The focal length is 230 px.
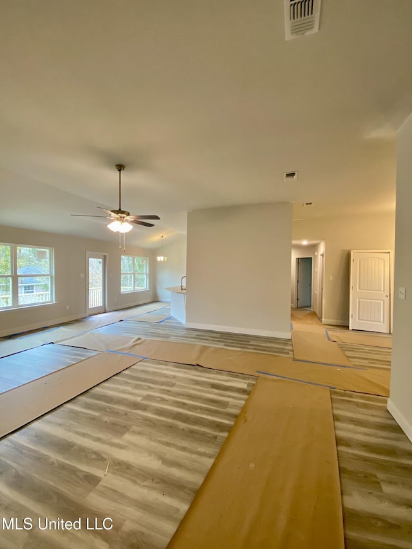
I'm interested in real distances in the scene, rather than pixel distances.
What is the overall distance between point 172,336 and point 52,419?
2.73 meters

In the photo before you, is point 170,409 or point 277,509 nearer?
point 277,509

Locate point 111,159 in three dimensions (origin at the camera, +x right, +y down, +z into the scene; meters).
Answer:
(-1.20, -1.45, 2.88)

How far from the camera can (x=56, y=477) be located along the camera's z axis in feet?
5.20

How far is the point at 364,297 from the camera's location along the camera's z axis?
548cm

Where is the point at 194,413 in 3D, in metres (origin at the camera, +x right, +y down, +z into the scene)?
(-0.12, 1.39, 2.29)

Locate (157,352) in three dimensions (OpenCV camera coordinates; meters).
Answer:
(-0.83, 1.33, 3.91)

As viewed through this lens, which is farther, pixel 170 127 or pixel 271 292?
pixel 271 292

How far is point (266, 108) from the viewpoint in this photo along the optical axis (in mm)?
1965

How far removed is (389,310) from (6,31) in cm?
705

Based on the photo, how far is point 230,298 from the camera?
5.20 meters

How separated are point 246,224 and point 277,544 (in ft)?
15.1

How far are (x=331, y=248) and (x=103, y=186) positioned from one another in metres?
5.51

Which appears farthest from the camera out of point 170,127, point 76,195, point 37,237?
point 37,237

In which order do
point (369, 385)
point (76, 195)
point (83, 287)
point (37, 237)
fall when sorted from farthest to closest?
point (83, 287) > point (37, 237) > point (76, 195) > point (369, 385)

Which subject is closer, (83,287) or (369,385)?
(369,385)

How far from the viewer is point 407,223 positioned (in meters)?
2.10

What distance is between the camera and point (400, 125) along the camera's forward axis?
217cm

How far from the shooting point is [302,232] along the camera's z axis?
249 inches

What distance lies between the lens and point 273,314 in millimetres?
4867

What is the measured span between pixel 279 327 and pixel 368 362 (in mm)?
1621

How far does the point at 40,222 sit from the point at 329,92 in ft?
19.2

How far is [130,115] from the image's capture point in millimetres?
2074
